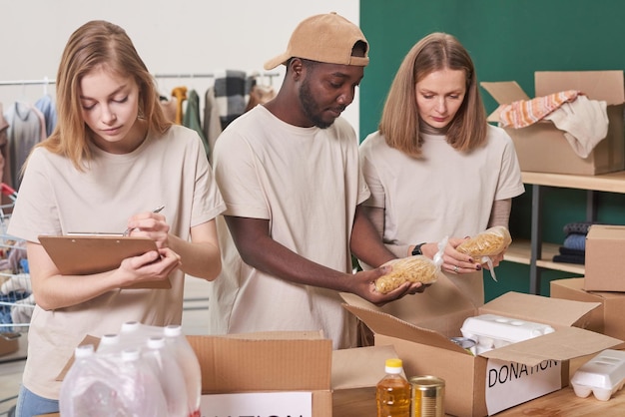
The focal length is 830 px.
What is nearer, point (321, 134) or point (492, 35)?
point (321, 134)

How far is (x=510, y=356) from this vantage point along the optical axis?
156cm

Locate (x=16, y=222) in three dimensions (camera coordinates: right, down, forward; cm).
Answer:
(-64, 3, 179)

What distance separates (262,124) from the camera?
7.13 feet

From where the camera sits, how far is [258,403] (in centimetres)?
147

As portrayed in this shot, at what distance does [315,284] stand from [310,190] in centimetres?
26

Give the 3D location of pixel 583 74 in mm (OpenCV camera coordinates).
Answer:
(1262, -625, 3855)

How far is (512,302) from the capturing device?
6.80 ft

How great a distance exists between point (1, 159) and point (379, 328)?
331 centimetres

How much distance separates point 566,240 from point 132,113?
2645 mm

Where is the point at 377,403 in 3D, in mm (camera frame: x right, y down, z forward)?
(123, 368, 1561)

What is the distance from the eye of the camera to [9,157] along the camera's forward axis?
457 centimetres

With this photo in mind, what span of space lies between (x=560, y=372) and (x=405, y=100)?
932 millimetres

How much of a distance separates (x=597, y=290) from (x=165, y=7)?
6.03 metres

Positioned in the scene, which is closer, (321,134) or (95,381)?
(95,381)

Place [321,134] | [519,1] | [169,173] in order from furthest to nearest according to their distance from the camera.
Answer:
[519,1] → [321,134] → [169,173]

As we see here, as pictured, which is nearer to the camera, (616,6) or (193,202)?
(193,202)

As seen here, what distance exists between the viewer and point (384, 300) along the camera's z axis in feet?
6.62

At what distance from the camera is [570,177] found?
3.76 m

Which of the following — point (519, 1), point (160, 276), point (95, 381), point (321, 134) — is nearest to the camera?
point (95, 381)

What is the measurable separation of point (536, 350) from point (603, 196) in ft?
8.65

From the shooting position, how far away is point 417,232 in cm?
246

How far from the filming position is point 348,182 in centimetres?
231
